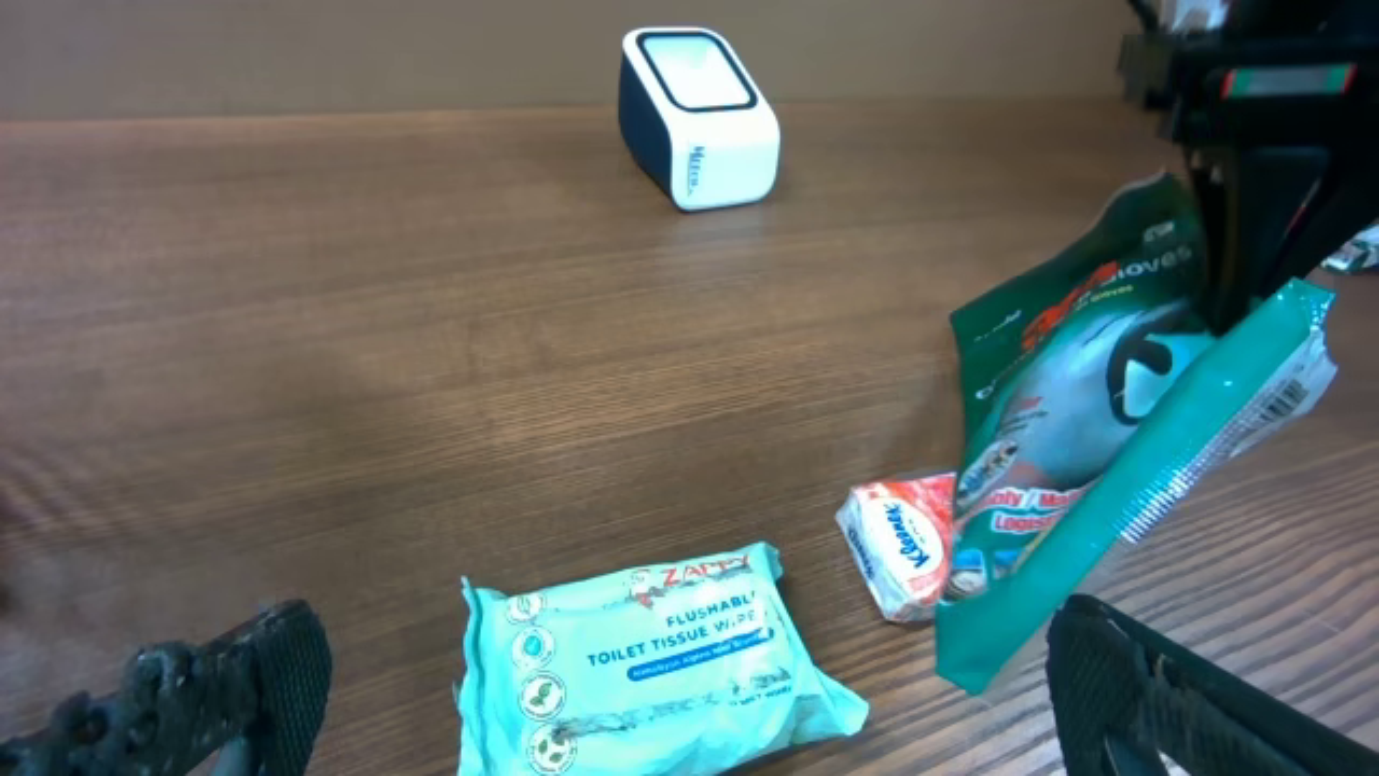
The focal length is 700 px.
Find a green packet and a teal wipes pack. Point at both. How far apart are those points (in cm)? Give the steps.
Green packet: at (1117, 399), depth ≈ 24.4 cm
Teal wipes pack: at (643, 675), depth ≈ 22.0 cm
Offset in the image plane ≈ 18.6 cm
Depth offset = 24.4 - 22.0 = 2.4 cm
Distance = √(offset in the image plane² + depth offset²) = √(18.6² + 2.4²) = 18.8 cm
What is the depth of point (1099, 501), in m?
0.190
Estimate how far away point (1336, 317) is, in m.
0.519
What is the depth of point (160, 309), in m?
0.355
